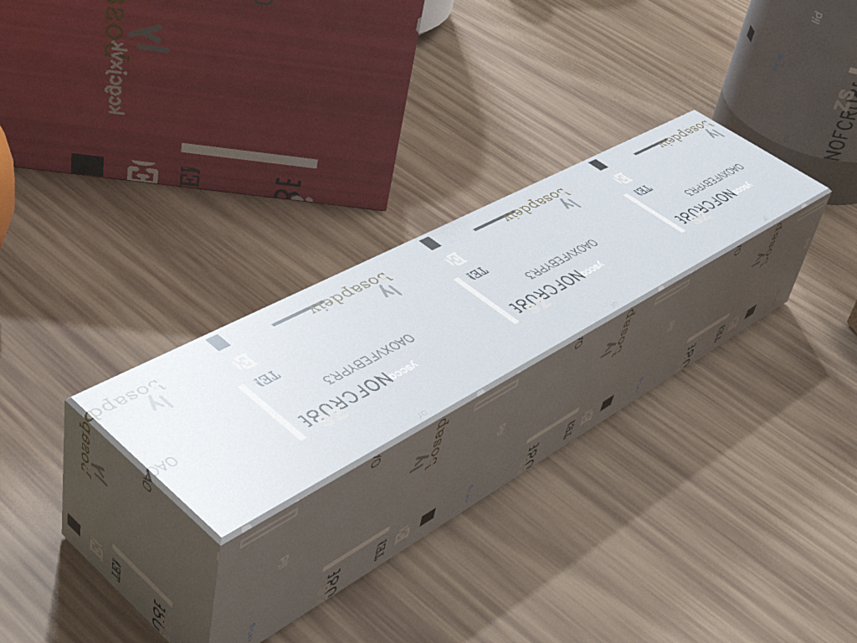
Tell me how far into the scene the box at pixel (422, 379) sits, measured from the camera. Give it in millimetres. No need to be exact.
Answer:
284mm
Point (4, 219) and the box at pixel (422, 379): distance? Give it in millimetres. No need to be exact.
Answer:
100mm
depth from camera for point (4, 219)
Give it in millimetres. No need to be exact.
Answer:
316mm
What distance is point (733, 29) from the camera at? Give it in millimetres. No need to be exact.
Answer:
513mm
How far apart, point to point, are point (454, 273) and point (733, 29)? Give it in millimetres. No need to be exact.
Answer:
242mm
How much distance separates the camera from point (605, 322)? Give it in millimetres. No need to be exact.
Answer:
309mm
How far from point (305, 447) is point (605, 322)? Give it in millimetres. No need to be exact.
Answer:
77mm
